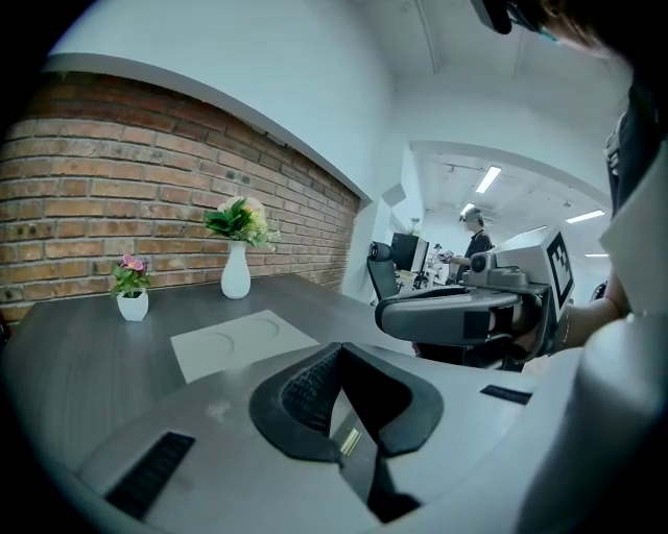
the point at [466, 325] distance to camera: 0.073 m.
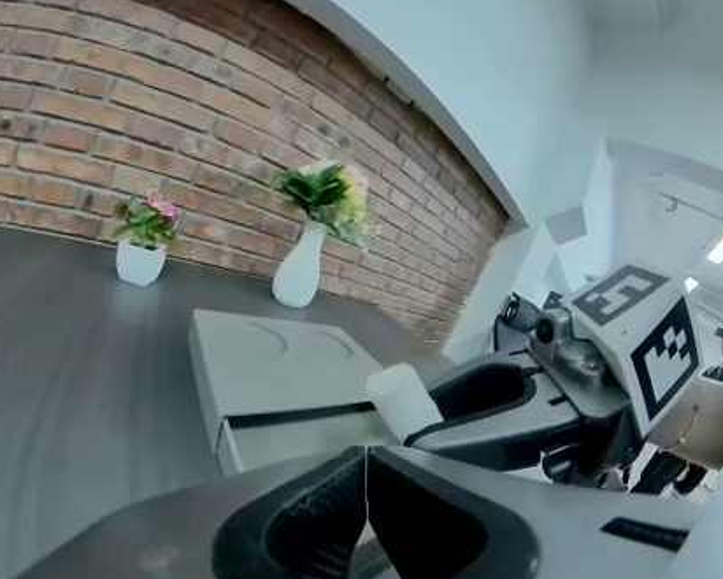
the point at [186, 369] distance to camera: 0.259 m.
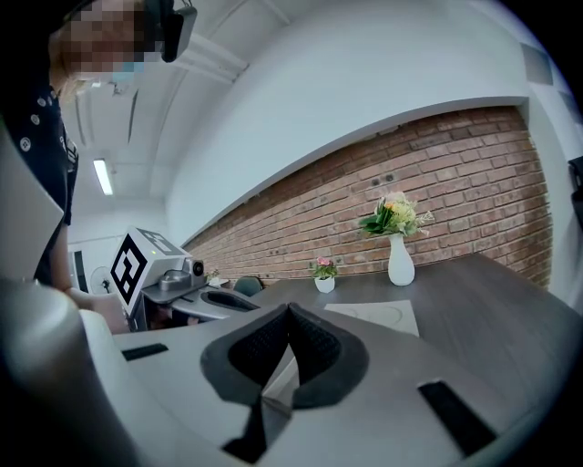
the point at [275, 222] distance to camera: 0.958 m.
